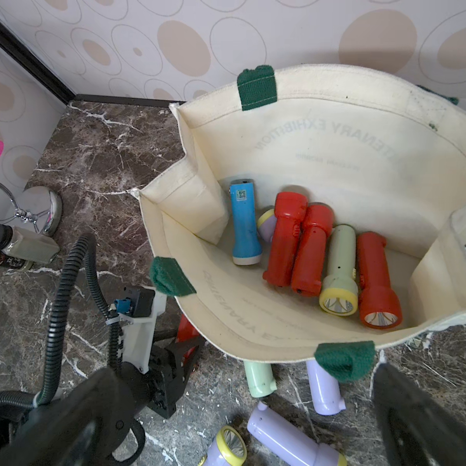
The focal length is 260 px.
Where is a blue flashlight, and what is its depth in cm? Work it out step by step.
Pixel: (244, 222)
Opposite edges: (243, 180), (247, 264)
Size in the image = sqrt((247 - 243)**2 + (264 - 180)**2) = 84 px
Physical size ~ 11.8 cm
Depth = focal length * physical size / size in the image = 260 * 11.8 / 84 = 36.5 cm
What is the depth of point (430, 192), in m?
0.272
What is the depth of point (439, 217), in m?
0.284
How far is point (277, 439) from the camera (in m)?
0.322
